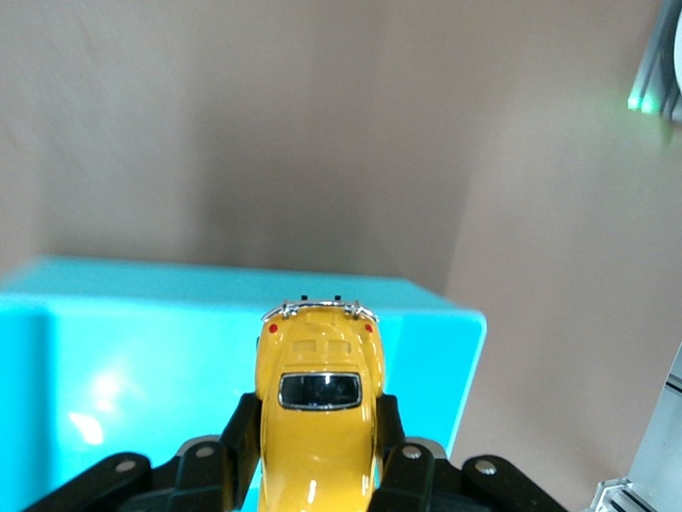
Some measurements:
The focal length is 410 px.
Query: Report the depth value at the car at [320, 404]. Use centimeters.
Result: 13.2 cm.
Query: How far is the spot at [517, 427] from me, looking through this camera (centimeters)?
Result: 51.0 cm.
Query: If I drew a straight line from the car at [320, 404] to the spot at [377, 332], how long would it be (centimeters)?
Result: 3.7 cm.
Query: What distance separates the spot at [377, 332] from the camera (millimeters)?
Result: 157 mm.
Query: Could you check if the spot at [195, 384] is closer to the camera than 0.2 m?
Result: No.
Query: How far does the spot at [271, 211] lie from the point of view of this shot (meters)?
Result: 0.317 m.
